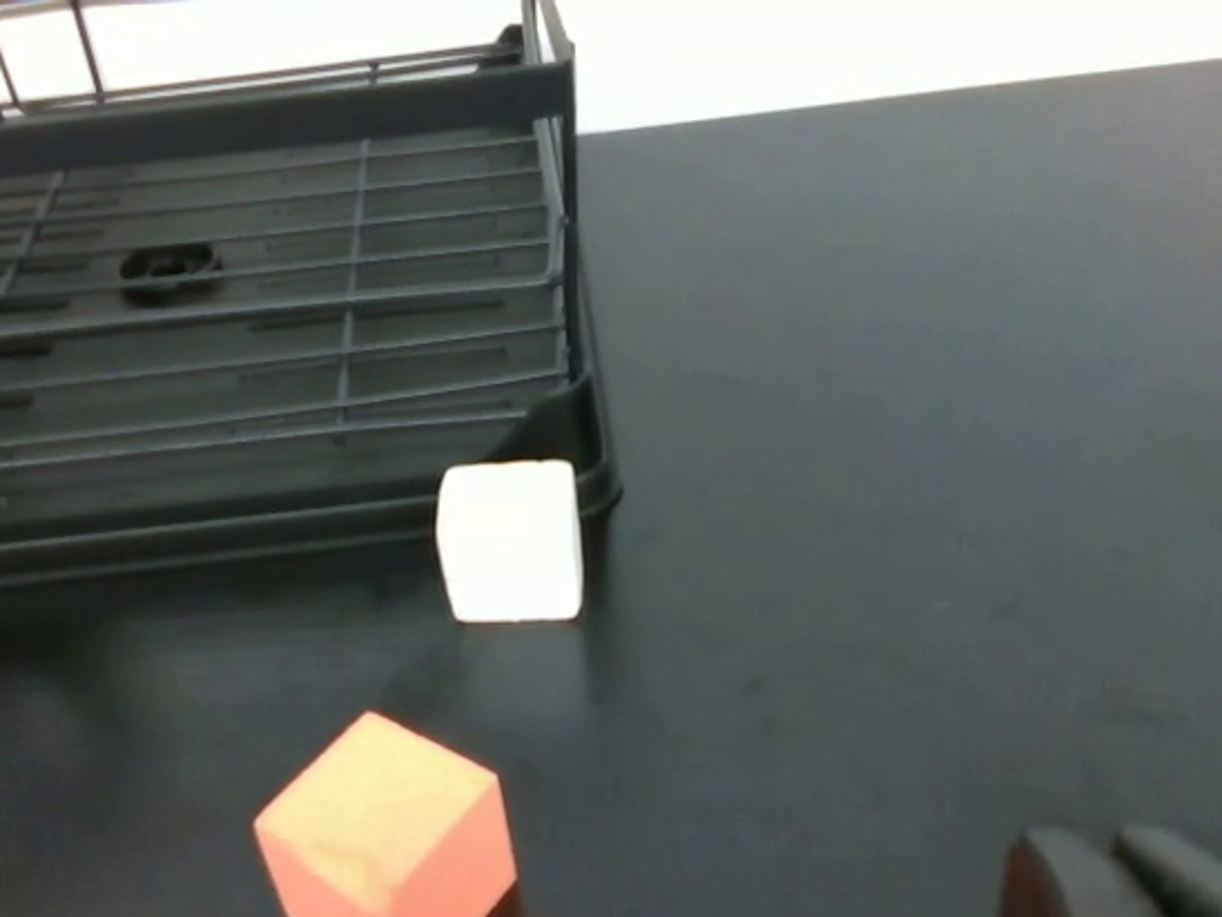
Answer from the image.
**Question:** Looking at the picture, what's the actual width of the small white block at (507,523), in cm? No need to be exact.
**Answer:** 4 centimeters

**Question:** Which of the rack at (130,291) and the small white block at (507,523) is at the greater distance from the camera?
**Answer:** the rack

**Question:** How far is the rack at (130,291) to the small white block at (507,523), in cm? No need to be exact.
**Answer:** 23 centimeters

